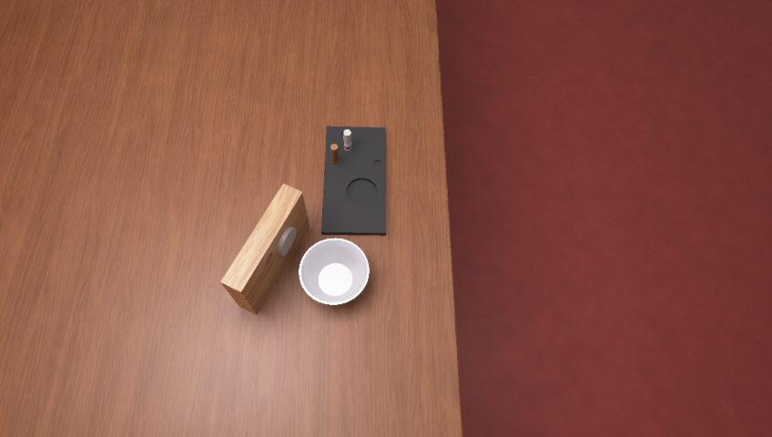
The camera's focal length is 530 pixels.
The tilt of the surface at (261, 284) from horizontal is 90°.
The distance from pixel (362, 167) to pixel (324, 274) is 0.197 m.
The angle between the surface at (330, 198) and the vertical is 90°.
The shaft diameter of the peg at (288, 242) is 0.044 m.
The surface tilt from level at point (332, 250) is 60°.
